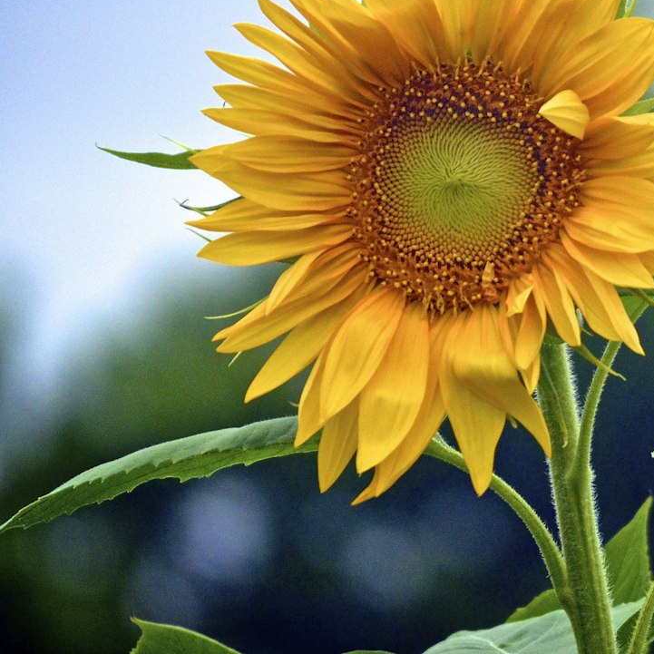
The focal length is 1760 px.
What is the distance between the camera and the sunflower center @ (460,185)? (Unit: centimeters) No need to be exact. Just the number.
54
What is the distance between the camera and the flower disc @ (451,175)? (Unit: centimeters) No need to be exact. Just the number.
54
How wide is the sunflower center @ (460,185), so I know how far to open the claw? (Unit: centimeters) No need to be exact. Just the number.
7
